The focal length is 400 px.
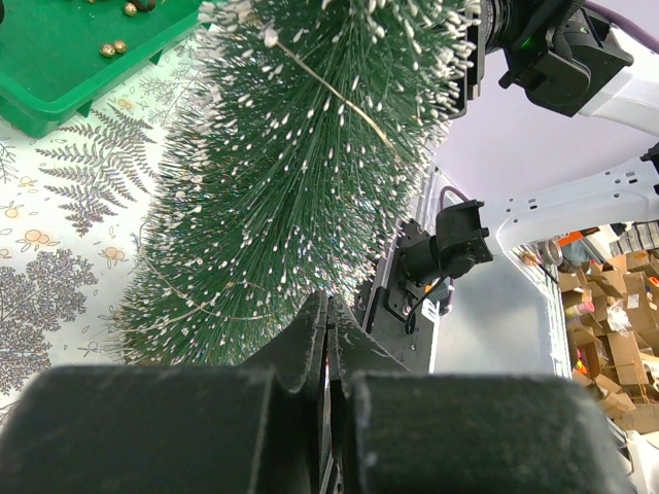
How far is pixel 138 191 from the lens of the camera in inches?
16.07

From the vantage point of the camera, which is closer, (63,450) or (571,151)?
(63,450)

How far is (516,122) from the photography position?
0.752 m

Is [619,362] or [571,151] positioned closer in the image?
[571,151]

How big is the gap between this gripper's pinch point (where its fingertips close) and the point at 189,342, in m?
0.086

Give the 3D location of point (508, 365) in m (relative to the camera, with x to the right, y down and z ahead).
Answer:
(0.328, 0.213, 0.740)

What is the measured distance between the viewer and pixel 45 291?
0.323 meters

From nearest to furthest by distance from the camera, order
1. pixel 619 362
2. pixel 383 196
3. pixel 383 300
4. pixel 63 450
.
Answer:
pixel 63 450
pixel 383 196
pixel 383 300
pixel 619 362

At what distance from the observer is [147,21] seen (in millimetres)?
498

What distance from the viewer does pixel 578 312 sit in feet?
9.592

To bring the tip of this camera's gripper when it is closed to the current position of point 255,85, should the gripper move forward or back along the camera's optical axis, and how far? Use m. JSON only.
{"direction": "back", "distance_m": 0.030}

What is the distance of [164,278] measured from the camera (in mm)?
182

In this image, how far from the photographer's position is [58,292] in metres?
0.328

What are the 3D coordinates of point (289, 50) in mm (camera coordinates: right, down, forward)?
(-11, -56, 111)

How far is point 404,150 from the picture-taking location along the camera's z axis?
0.432 feet

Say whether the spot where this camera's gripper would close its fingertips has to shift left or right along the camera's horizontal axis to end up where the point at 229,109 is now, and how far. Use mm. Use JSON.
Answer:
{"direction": "left", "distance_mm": 30}

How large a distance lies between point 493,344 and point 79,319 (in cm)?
66.0

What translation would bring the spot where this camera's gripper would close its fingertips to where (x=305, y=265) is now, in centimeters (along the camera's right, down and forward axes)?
(-0.8, -1.4, 0.3)

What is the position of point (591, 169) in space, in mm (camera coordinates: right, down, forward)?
(509, -160, 777)

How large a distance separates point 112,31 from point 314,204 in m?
0.470

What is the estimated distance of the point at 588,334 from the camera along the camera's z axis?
282.5 cm

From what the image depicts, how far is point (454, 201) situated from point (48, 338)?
0.748m

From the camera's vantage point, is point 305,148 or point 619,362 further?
point 619,362

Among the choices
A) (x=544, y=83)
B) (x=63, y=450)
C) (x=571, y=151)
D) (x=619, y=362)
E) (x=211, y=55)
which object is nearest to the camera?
(x=63, y=450)

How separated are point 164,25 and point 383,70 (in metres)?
0.519

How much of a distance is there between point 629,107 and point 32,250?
525mm

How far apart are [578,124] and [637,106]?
1.402 ft
